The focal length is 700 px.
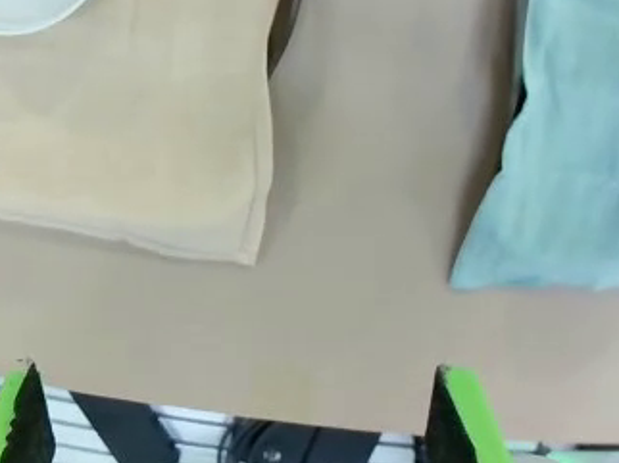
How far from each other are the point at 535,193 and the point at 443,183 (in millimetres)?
57

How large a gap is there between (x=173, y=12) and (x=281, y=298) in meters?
0.191

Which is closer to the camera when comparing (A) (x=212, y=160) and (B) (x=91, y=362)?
(A) (x=212, y=160)

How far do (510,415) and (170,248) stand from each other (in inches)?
10.76

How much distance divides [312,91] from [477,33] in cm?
10.3

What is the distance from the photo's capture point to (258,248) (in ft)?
1.400

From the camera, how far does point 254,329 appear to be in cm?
45.5

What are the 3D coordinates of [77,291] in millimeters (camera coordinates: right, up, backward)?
(-151, -40, -441)

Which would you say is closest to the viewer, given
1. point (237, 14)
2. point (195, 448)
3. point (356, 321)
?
point (237, 14)

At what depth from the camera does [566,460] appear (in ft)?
2.275

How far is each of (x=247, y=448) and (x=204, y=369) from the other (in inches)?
8.70

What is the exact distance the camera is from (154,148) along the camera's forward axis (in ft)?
1.281

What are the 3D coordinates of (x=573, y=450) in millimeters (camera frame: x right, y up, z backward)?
(286, -234, -688)

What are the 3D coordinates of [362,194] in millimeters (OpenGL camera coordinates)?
(32, 22, -422)

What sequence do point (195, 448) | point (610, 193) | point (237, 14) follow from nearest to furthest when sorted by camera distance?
point (237, 14) → point (610, 193) → point (195, 448)

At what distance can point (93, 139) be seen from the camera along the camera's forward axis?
39.0 cm

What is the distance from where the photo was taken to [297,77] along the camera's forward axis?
1.291ft

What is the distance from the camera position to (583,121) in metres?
0.398

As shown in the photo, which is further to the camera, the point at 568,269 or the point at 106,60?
the point at 568,269

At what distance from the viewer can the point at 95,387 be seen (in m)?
0.469

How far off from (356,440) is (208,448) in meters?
0.146

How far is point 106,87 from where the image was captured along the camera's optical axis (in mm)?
383

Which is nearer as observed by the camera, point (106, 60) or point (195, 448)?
point (106, 60)
